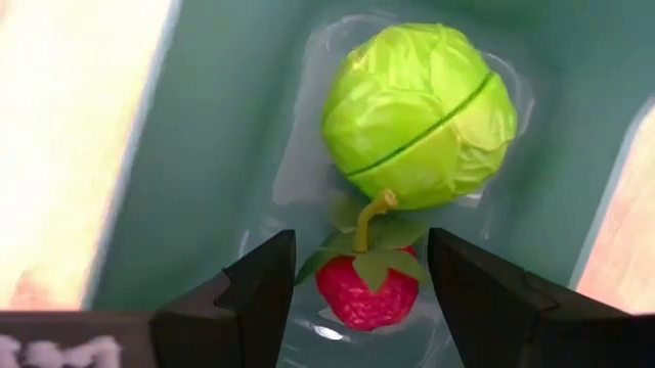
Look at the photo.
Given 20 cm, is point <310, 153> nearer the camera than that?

Yes

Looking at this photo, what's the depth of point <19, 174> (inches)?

About 5.2 in

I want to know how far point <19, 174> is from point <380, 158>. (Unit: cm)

About 14.7 cm

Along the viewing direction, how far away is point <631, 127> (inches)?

About 4.5 in

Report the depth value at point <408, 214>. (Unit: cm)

About 11.5 cm

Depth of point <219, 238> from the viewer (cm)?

About 12.3 cm

